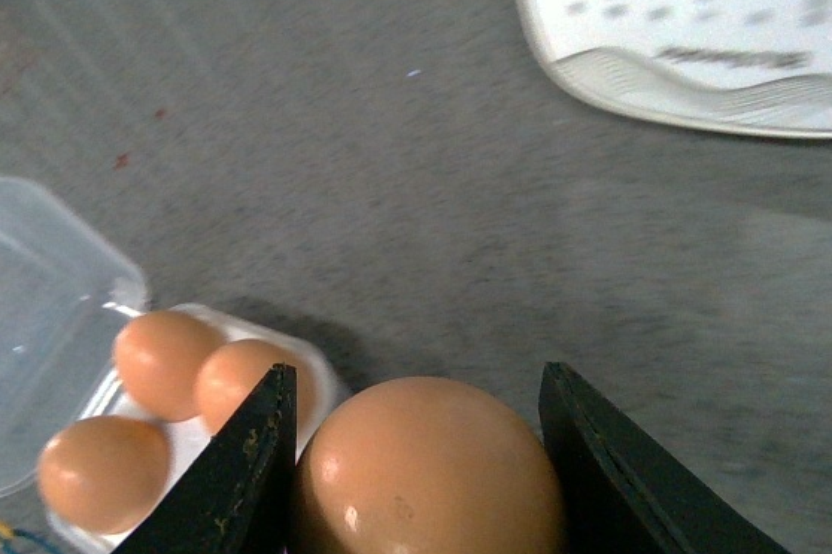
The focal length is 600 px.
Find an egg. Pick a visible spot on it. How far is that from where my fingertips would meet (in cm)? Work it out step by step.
Where the fingertips would meet: at (402, 383), depth ≈ 10.0 cm
Egg: at (425, 492), depth ≈ 7.6 cm
Ahead = object depth - fingertip depth = 7.6 - 10.0 = -2.4 cm
Right of the fingertips ≈ 0.1 cm
Down from the fingertips ≈ 0.9 cm
Total distance = √(ahead² + right² + down²) = √((-2.4)² + 0.1² + 0.9²) = 2.6 cm
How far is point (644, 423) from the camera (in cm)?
19.5
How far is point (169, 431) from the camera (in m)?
0.237
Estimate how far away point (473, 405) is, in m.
0.089
